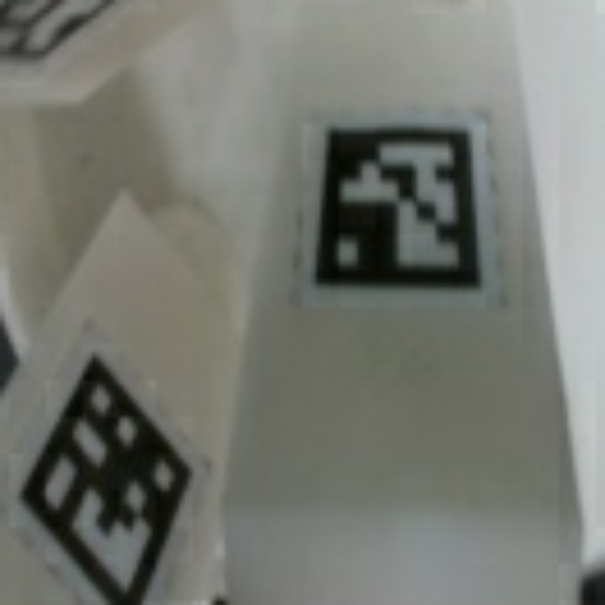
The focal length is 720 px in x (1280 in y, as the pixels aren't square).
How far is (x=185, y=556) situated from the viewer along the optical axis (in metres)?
0.12

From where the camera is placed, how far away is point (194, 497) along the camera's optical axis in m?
0.12

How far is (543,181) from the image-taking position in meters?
0.13

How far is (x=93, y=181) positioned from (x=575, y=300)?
105 mm

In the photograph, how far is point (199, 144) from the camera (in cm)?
16.1

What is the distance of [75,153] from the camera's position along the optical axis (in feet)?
0.55

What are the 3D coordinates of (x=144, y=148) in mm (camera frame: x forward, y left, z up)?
(164, 35, 19)

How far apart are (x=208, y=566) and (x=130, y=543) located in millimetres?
13

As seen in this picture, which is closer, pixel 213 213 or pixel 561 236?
pixel 561 236

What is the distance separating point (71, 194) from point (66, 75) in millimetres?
42

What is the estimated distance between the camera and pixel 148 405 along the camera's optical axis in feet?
0.42

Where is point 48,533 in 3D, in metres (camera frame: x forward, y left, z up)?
(0.112, 0.038, -0.020)

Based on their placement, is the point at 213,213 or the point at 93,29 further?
the point at 213,213

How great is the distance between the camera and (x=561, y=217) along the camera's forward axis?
0.13 metres

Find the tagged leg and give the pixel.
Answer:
[396,300]

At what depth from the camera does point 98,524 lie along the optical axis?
0.12 meters
